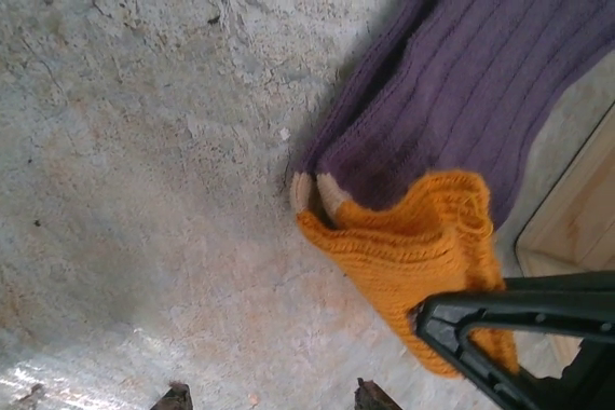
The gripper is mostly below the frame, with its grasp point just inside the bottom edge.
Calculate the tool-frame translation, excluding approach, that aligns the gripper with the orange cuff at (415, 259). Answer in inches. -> 1.4 in right, 1.0 in up.
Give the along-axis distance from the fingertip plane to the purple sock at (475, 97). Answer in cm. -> 8.7 cm.
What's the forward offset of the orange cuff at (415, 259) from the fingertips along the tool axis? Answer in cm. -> 2.5 cm.
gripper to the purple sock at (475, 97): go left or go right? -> Right.
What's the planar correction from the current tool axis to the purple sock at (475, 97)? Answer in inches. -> 2.8 in right, 2.2 in up.
